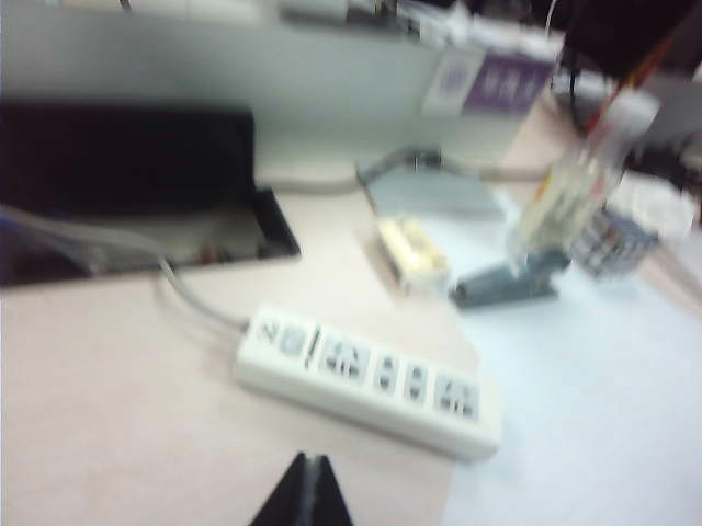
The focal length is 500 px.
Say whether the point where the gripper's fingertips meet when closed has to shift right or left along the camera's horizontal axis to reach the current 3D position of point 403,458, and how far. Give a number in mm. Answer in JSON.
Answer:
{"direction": "right", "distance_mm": 40}

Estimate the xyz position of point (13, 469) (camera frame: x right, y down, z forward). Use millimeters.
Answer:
(-197, 117, 282)

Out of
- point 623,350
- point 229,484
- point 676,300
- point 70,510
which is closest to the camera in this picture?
point 70,510

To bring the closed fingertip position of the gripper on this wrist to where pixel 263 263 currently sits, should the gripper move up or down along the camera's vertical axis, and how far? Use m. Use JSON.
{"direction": "up", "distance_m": 0.039}

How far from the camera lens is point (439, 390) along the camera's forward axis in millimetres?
365

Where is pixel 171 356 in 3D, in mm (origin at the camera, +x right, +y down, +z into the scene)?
(-136, 67, 361)

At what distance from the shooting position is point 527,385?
0.44 meters

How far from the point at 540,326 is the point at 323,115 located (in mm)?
320

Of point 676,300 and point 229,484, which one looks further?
point 676,300

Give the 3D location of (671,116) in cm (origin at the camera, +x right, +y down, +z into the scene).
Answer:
(51.3, -24.3, 82.3)

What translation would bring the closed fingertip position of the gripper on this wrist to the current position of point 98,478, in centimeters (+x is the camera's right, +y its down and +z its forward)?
(-14.4, 8.7, 19.7)

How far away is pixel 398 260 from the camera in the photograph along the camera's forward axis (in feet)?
1.55

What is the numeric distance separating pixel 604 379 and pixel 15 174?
549 millimetres

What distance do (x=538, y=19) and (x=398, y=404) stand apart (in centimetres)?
101.6

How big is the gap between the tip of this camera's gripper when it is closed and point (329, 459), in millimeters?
264

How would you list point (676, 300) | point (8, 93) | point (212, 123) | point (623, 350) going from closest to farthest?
point (8, 93) < point (212, 123) < point (623, 350) < point (676, 300)

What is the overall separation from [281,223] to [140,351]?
0.637ft

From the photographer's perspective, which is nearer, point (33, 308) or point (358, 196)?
point (33, 308)

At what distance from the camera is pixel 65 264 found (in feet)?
1.28

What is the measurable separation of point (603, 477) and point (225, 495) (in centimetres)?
29.0

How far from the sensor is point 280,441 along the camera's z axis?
0.34m

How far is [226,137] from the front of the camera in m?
0.49

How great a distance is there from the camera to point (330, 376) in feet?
1.14

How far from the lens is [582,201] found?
50.8cm

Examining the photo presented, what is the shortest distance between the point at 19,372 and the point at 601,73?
1.02m

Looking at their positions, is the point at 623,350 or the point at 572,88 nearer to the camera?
the point at 623,350

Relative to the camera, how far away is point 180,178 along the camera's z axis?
0.47m
